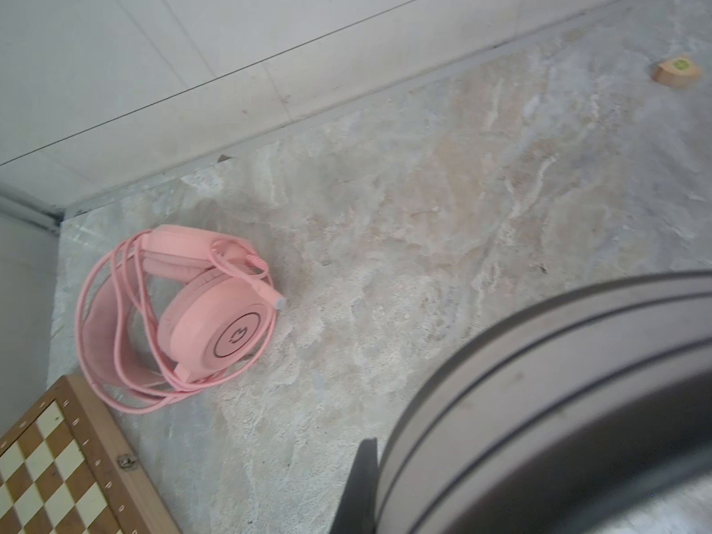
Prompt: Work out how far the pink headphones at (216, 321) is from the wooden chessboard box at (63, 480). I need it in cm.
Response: That's roughly 23.9 cm.

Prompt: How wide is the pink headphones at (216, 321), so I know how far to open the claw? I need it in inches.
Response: About 8.6 in, judging by the image.

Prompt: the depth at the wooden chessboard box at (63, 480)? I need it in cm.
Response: Roughly 29.8 cm.

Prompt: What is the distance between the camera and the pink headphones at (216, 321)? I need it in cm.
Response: Roughly 25.5 cm.

